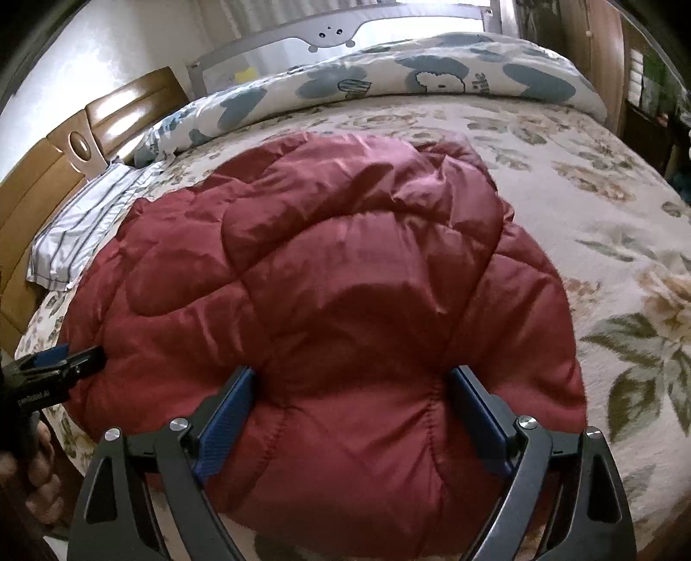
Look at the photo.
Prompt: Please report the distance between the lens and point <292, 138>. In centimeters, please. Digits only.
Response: 21.3

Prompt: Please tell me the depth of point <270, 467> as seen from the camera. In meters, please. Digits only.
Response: 0.081

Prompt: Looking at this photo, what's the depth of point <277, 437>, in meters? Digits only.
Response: 0.087

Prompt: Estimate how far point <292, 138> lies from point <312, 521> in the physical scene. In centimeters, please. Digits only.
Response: 27.3

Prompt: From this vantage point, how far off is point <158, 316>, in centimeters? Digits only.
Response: 11.8

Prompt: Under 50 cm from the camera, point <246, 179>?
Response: Yes.

